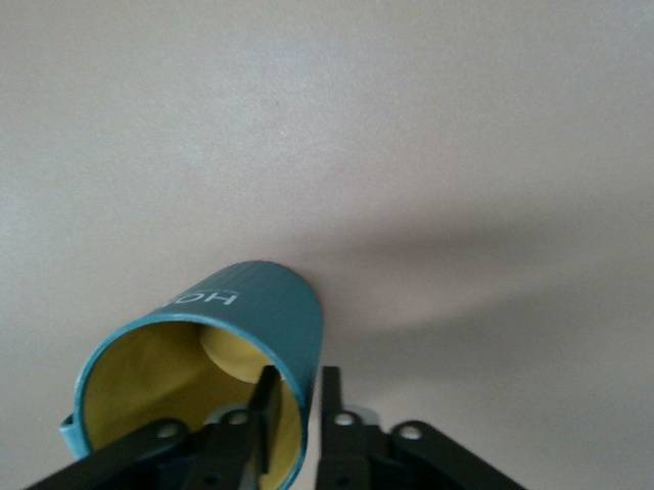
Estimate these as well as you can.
Tell me how far the end effector's fingertips are from the cup at (257,305).
4.0 centimetres
